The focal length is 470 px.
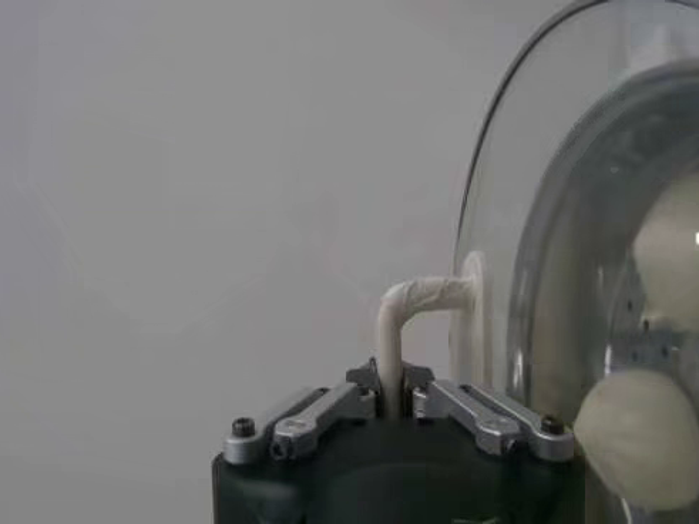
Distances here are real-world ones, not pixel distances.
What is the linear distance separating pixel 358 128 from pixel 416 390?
0.421 meters

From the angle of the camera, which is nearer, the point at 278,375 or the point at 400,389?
the point at 400,389

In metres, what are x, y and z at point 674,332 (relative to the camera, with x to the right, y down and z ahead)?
(0.186, 0.040, 0.261)

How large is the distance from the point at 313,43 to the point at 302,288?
0.307 metres

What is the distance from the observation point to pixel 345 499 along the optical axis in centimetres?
12.8

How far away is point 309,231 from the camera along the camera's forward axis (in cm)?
53.9

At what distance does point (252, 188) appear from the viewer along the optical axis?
54.6cm

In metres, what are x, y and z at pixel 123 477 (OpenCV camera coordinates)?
(-0.232, 0.221, 0.480)

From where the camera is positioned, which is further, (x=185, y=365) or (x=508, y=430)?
(x=185, y=365)

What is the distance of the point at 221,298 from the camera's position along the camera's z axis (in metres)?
0.521

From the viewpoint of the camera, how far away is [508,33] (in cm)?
60.0

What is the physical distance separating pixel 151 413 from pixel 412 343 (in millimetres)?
289

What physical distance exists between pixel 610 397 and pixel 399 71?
1.494ft

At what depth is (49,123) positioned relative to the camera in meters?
0.548

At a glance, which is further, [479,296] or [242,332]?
[242,332]

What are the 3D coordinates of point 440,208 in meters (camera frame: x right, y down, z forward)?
(0.108, -0.063, 0.552)

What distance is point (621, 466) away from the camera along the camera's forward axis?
25.0 cm

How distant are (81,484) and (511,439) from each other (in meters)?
0.493

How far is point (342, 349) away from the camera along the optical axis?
1.692 ft

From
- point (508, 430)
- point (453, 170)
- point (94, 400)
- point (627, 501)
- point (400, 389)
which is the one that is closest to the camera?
point (508, 430)

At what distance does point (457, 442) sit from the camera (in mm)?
152

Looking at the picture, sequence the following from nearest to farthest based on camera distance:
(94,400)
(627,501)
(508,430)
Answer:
(508,430)
(627,501)
(94,400)
